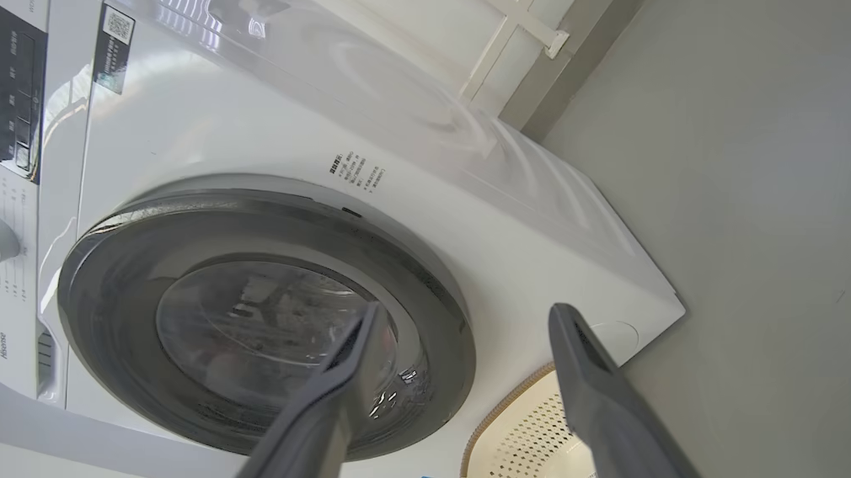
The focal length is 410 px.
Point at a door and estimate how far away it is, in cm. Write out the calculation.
Position in the image: (108, 283)
Endpoints: (60, 312), (471, 334)
Size in the image = √((471 - 60)² + (334 - 312)²) = 412 px
True size ≈ 45.1 cm
Depth = focal length · true size / size in the image = 410 · 45.1 / 412 = 44.9 cm
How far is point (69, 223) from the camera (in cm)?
41.6
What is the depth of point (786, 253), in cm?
49.3
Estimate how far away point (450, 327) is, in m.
0.470
